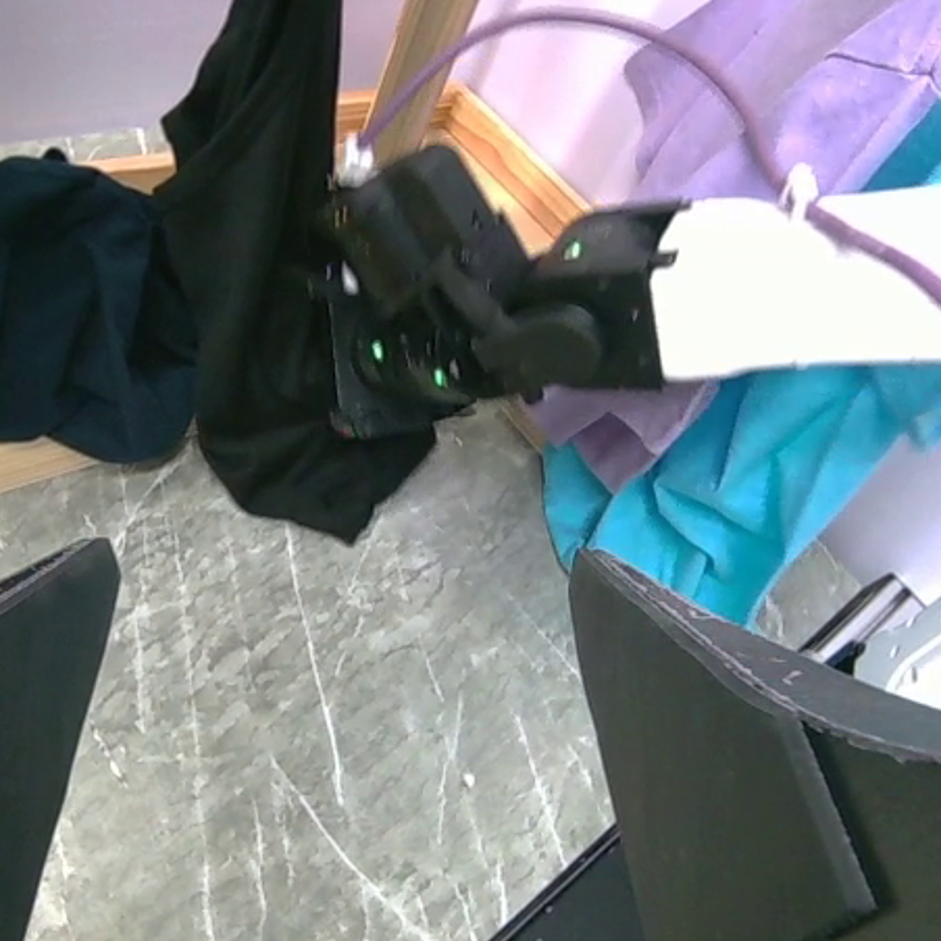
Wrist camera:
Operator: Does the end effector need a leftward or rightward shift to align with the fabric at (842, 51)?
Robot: right
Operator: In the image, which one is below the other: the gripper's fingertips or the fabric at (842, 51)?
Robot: the gripper's fingertips
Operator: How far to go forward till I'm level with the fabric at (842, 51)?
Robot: roughly 10.0 in
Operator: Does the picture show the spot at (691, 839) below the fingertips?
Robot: yes
